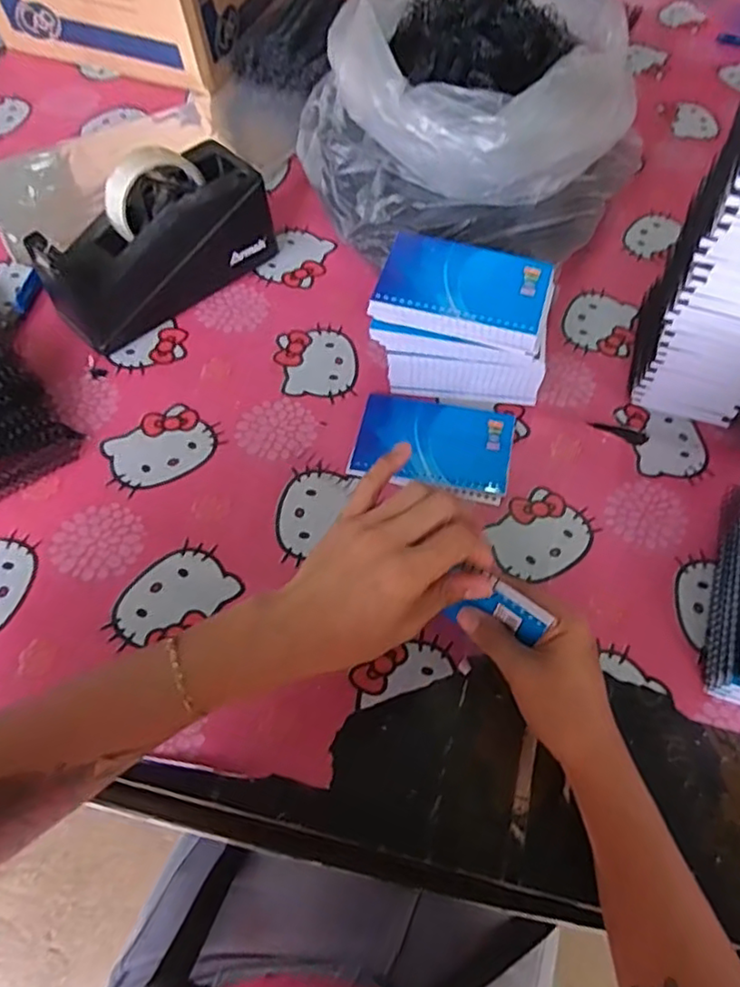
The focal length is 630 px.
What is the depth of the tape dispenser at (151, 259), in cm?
55.7
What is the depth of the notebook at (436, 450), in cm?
52.9
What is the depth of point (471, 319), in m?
0.488
